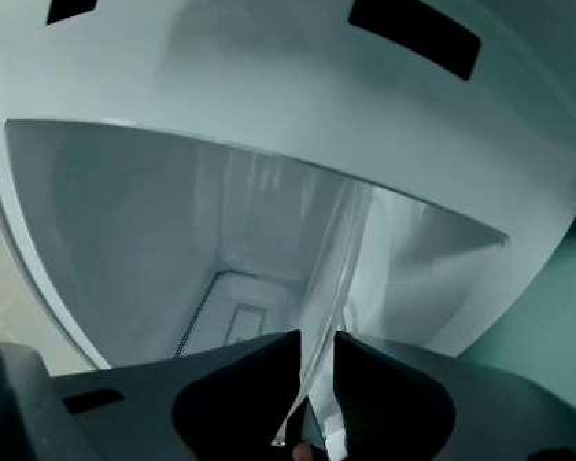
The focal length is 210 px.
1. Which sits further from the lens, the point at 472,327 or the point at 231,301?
the point at 231,301
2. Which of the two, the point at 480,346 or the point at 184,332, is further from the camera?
the point at 184,332
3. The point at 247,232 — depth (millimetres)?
roughly 369 mm
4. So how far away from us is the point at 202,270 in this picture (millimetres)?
roughly 341 mm
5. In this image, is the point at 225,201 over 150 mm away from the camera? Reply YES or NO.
YES
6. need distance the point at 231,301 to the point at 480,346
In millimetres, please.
roughly 358 mm
